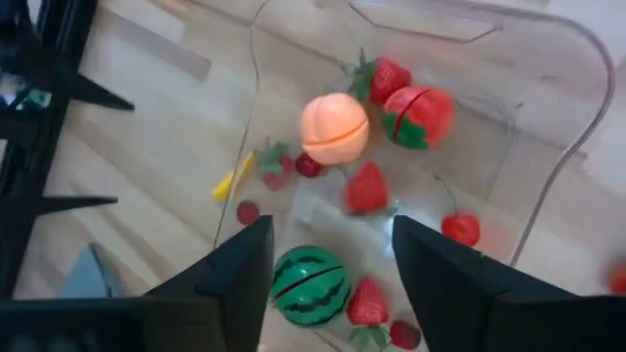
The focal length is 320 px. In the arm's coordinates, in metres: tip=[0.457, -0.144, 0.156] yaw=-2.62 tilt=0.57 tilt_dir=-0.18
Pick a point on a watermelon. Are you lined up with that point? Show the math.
Watermelon: pixel (309, 284)
Where the gripper would land: (413, 199)
Gap right in the picture ≈ -0.061 m
Gap up in the picture ≈ -0.058 m
Picture right, in the arm's axes = (cos(yaw), sin(yaw)) = (cos(-2.62), sin(-2.62)) = (-0.867, -0.498)
Picture up, in the arm's axes = (-sin(yaw), cos(yaw)) = (0.498, -0.867)
Move = gap right × picture right + gap up × picture up = -0.061 × (-0.867, -0.498) + (-0.058) × (0.498, -0.867) = (0.024, 0.081) m
Goal = tip + move = (0.457, -0.144) + (0.024, 0.081) = (0.481, -0.063) m
Distance to move = √(0.024² + 0.081²) = 0.084 m
Lined up (within 0.02 m)? 0.084 ≥ 0.02, so no
